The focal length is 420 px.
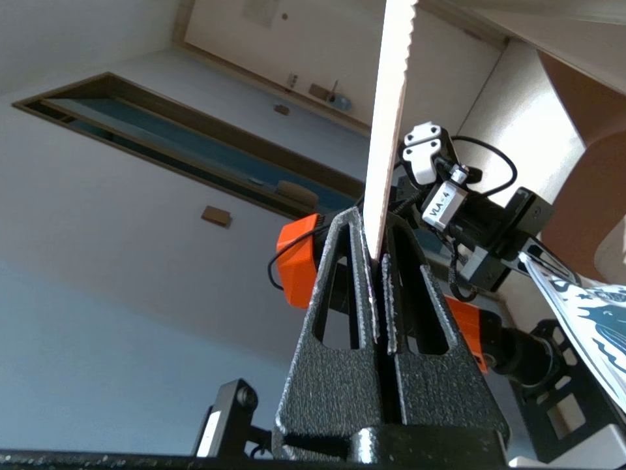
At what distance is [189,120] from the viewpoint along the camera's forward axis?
6.090 ft

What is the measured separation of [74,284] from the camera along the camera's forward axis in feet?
3.119

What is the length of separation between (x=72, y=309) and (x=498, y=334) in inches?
35.22

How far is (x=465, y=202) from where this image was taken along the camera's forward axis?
1.526ft

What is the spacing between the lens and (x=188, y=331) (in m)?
0.995

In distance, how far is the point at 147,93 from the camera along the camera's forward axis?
6.002 feet

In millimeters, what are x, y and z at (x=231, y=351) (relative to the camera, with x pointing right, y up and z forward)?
(-191, -278, 1013)

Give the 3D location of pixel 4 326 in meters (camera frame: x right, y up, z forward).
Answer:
(-0.709, -0.210, 0.995)

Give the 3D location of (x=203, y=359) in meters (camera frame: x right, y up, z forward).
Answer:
(-0.258, -0.296, 1.013)

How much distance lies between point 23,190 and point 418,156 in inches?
41.08

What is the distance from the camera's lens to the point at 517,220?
1.501 ft

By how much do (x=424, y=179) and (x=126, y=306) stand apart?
30.18 inches

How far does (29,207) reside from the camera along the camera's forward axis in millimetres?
1056

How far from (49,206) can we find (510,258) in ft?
3.570

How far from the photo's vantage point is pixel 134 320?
3.195 ft

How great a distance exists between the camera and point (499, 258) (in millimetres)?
475

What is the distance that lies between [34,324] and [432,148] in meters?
0.976
